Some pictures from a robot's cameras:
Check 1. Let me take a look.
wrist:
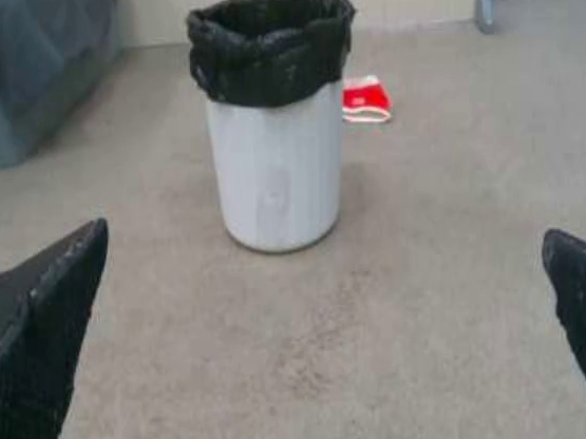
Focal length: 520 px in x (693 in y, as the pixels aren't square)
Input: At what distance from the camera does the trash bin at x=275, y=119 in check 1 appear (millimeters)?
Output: 709
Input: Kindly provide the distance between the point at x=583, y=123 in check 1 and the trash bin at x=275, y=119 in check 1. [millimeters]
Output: 714
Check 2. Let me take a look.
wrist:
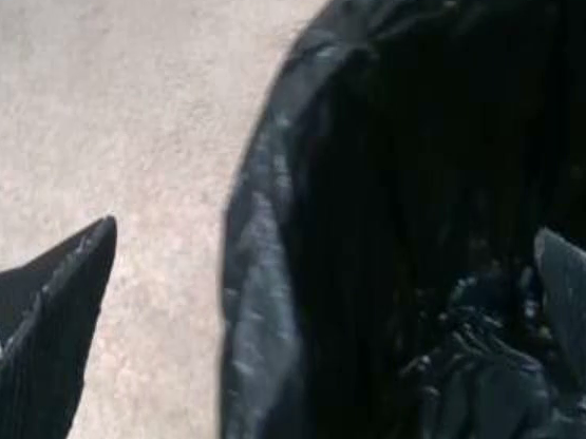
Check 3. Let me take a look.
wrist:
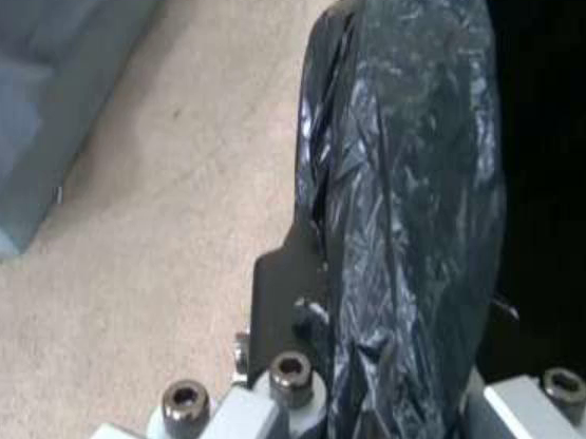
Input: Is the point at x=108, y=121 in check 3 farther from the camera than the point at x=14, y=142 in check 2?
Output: yes
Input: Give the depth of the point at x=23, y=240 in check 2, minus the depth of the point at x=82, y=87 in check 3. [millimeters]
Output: -270
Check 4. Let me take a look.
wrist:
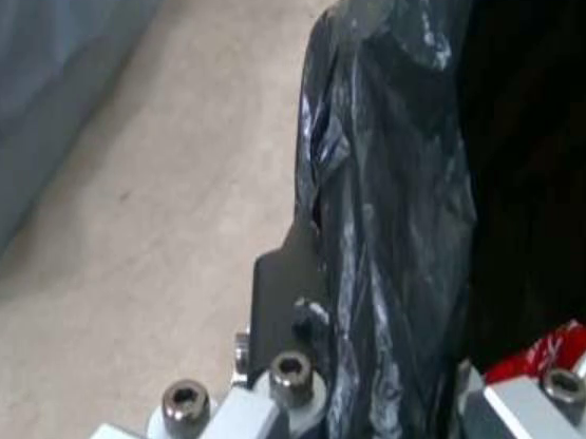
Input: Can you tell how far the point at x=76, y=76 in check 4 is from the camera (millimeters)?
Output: 730
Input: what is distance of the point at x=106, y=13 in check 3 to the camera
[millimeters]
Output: 716
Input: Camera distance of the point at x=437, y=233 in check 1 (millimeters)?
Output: 808
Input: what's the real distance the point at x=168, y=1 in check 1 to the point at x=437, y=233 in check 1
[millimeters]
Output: 1235
